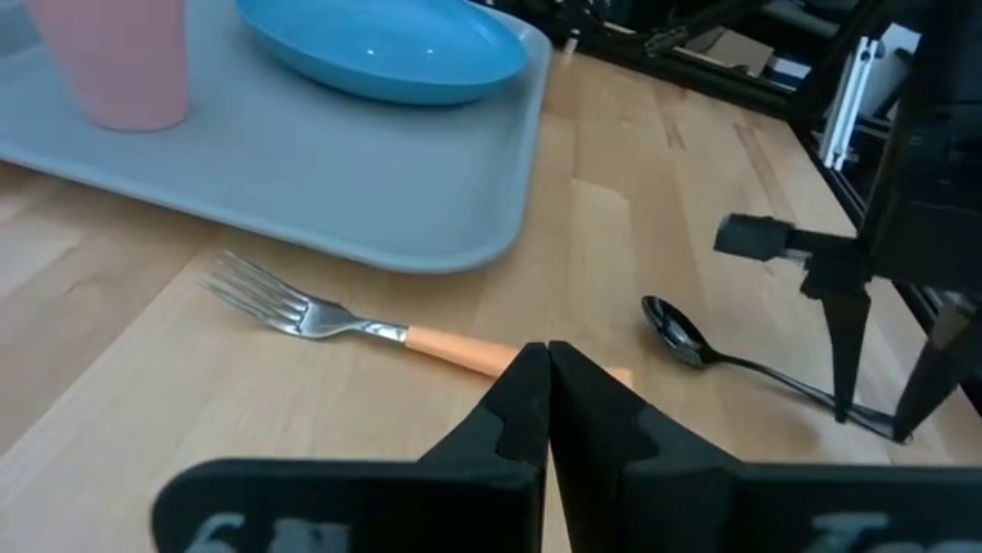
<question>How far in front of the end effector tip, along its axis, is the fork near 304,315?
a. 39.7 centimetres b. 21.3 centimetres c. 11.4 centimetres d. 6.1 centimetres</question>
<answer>c.</answer>
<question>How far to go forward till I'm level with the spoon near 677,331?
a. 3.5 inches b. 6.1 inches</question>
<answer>b.</answer>
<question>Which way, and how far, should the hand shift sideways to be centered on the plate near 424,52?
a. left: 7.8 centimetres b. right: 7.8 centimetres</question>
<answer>a.</answer>
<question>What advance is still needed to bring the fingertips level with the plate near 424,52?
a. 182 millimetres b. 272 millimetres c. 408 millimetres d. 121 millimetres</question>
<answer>c.</answer>
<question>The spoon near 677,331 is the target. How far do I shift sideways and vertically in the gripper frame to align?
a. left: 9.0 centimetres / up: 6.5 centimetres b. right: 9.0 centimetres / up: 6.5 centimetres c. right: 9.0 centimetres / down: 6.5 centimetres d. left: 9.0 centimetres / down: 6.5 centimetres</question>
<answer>c.</answer>
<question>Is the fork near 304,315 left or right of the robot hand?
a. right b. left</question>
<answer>b.</answer>
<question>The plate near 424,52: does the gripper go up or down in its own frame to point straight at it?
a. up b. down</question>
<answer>a.</answer>
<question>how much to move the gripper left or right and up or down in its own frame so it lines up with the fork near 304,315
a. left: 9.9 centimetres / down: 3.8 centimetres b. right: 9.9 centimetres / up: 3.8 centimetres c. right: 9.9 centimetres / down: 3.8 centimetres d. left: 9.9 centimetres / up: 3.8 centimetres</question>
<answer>a.</answer>
